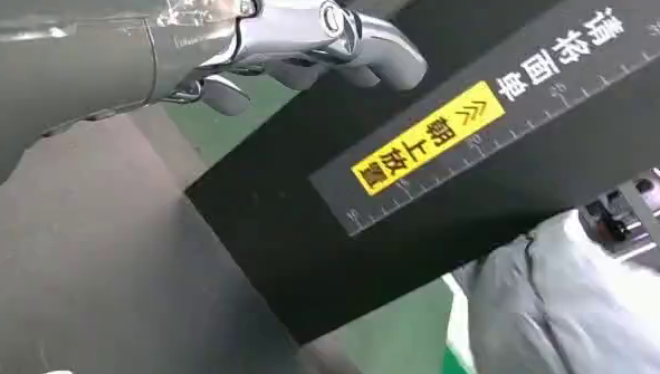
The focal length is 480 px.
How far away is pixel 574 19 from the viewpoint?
25.6 centimetres

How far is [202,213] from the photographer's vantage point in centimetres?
37.5

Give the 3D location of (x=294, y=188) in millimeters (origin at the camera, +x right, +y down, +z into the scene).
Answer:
(-26, 1, 340)

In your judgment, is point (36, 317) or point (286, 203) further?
point (286, 203)

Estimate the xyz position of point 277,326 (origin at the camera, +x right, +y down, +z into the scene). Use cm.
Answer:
(-4.2, 11.1, 37.4)

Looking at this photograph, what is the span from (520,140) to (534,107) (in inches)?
0.76

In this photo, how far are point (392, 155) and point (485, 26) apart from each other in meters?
0.091

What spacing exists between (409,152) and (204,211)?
0.553 ft

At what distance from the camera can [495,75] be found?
0.277 meters

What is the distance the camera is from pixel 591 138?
0.270m

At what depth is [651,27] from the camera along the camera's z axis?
24.6 centimetres

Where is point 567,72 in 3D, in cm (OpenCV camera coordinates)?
(12.8, -6.2, 26.4)

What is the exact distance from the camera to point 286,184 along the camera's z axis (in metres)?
0.341

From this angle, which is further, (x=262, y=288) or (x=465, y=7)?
(x=262, y=288)

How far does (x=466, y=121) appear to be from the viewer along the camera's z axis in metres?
0.289

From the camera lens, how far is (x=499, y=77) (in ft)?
0.906

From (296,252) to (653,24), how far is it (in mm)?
252

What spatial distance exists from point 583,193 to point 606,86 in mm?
60

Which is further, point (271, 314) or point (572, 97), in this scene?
point (271, 314)

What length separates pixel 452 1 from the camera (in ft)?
0.897
